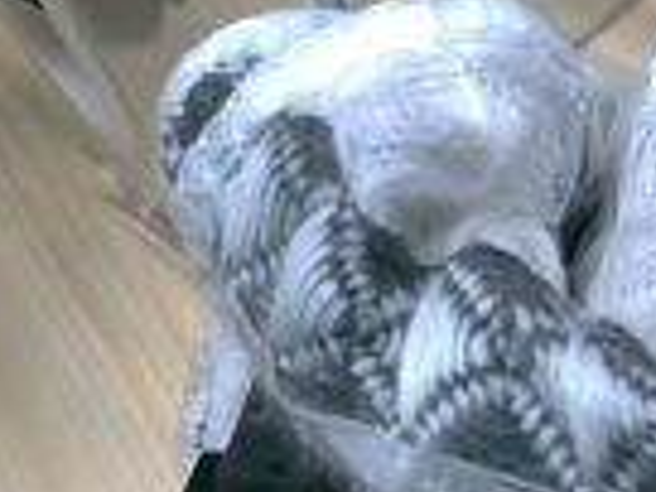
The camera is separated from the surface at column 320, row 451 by 2.7 inches.
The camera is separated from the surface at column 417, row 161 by 2.7 inches.
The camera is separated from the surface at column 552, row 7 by 9.4 inches.
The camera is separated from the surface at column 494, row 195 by 2.8 inches.
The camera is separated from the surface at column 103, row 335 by 8.5 inches.
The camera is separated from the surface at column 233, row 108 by 2.9 inches.
